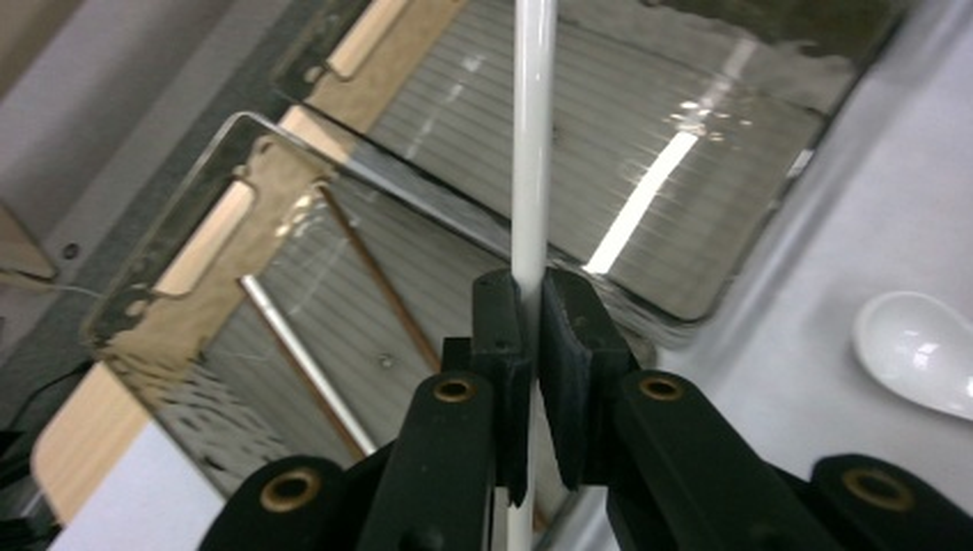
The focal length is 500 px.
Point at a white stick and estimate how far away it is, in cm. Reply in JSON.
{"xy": [538, 60], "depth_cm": 8.2}
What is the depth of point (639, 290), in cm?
26.0
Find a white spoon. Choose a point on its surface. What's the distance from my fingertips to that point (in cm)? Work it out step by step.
Where the fingertips would meet: pixel (528, 308), depth ≈ 11.4 cm
White spoon: pixel (914, 334), depth ≈ 22.1 cm
Ahead = object depth - fingertip depth = 22.1 - 11.4 = 10.7 cm
Right of the fingertips ≈ 18.2 cm
Down from the fingertips ≈ 1.9 cm
Total distance = √(ahead² + right² + down²) = √(10.7² + 18.2² + 1.9²) = 21.2 cm
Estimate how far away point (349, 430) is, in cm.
28.4
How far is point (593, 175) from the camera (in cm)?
28.6
